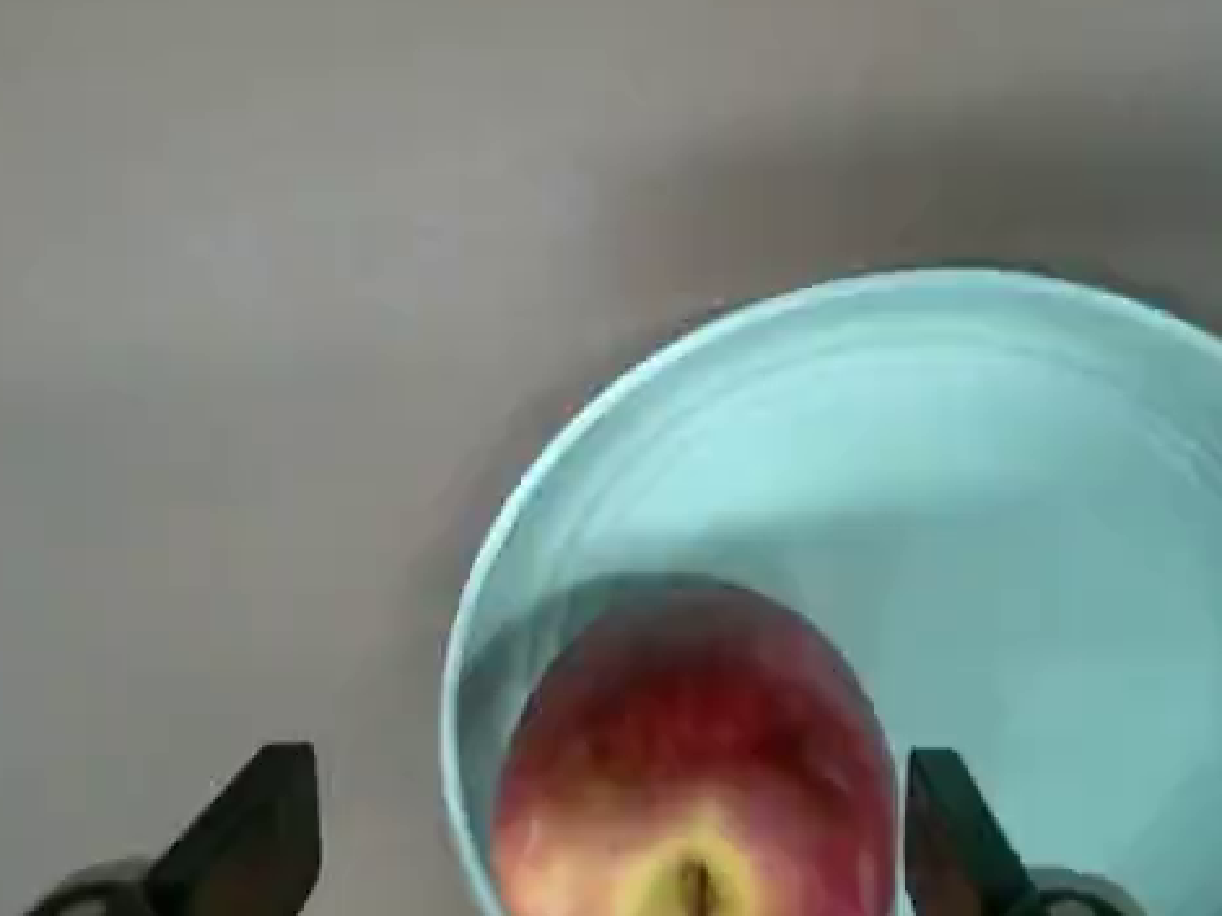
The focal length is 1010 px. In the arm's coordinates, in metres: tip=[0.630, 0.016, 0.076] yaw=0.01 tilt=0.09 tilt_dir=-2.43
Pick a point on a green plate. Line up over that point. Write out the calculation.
Green plate: at (1080, 554)
Going straight down, the gripper lands at: (623, 743)
Error right in the image ≈ 0.092 m
Error up in the image ≈ 0.013 m
Image right, in the arm's axes = (cos(yaw), sin(yaw)) = (cos(0.01), sin(0.01)) = (1.000, 0.010)
Image up, in the arm's axes = (-sin(yaw), cos(yaw)) = (-0.010, 1.000)
Move = error right × image right + error up × image up = 0.092 × (1.000, 0.010) + 0.013 × (-0.010, 1.000) = (0.092, 0.014) m
New position = tip + move = (0.630, 0.016) + (0.092, 0.014) = (0.722, 0.030) m
Distance to move = √(0.092² + 0.014²) = 0.093 m
Lined up before moving (within 0.02 m)? 0.093 ≥ 0.02, so no
